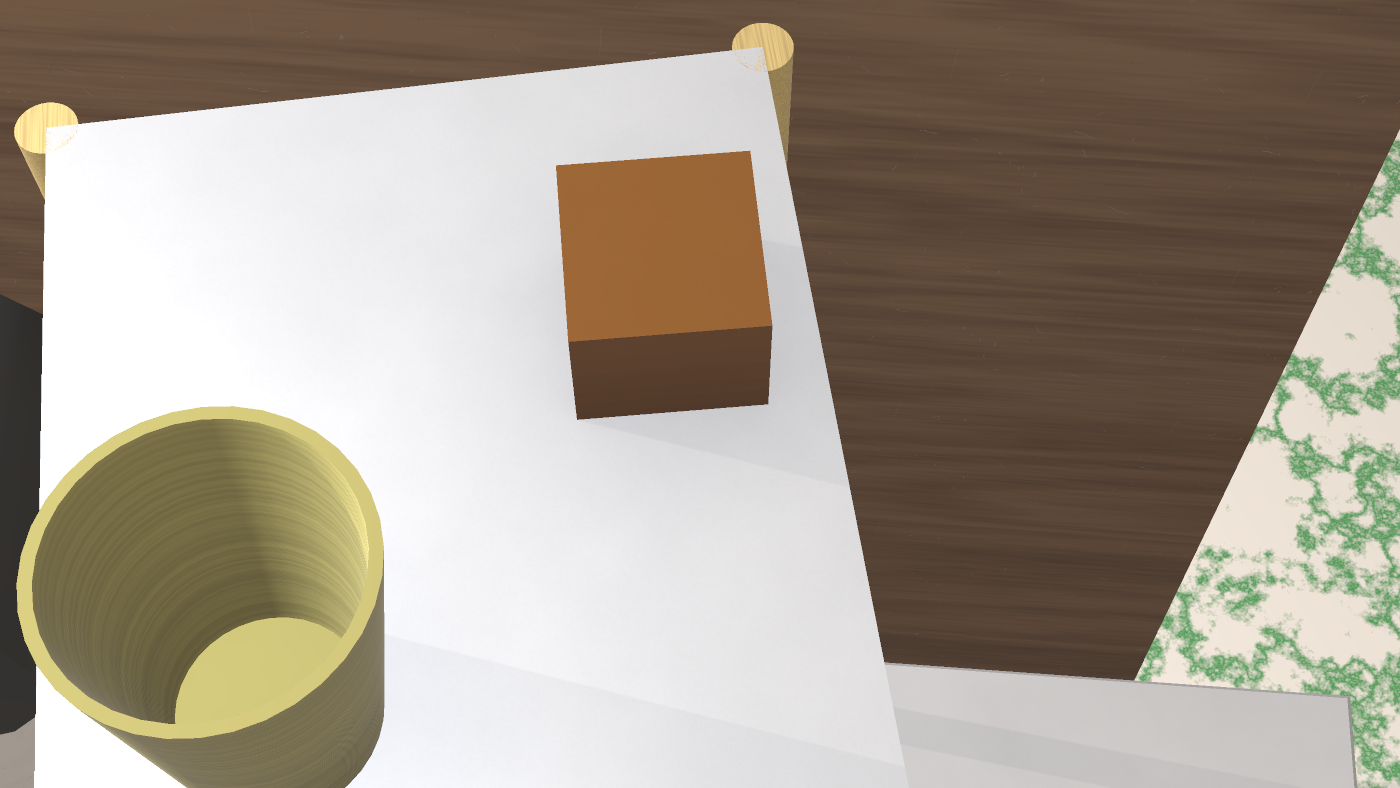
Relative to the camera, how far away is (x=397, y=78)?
41.58 inches

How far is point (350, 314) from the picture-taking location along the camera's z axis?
539 millimetres

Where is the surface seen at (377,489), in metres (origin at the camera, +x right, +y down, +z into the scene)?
(-0.080, 0.024, 0.514)

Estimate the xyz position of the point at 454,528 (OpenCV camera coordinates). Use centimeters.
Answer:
(-6.0, 3.3, 50.9)

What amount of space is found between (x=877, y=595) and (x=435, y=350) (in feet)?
3.480

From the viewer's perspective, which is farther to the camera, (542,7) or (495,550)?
(542,7)

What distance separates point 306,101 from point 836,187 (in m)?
0.566

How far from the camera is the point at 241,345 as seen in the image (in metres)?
0.534

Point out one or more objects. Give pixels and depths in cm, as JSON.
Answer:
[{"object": "block", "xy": [664, 285], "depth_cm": 49.8}]

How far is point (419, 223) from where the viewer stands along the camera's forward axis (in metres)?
0.553

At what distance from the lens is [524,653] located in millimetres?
492

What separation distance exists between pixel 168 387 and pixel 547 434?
9.8cm

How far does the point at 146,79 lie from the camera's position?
3.522ft

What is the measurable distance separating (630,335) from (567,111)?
0.342ft

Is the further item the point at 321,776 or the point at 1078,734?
the point at 1078,734

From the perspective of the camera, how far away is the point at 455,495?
1.683ft

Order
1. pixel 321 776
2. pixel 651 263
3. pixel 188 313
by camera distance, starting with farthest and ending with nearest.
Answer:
pixel 188 313
pixel 651 263
pixel 321 776

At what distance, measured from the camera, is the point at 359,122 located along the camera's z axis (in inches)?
22.41
